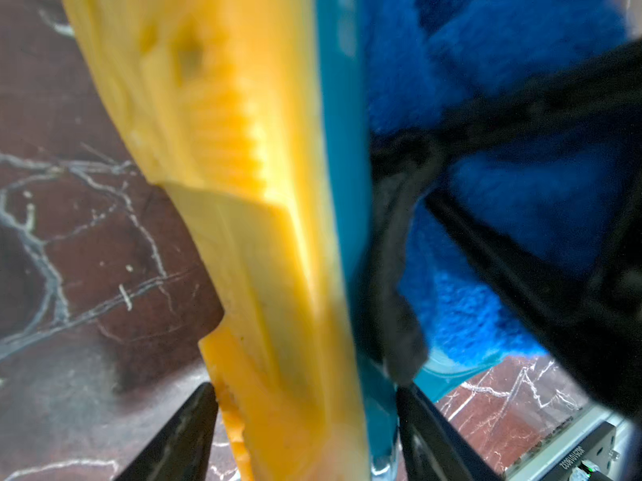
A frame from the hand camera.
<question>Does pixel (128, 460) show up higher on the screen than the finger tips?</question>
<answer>no</answer>
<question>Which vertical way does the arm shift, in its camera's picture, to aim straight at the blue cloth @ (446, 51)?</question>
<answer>up</answer>
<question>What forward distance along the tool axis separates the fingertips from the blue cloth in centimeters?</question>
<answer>1.4</answer>
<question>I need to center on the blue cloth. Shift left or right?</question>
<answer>right</answer>
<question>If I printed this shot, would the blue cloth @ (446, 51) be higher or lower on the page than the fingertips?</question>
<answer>higher</answer>
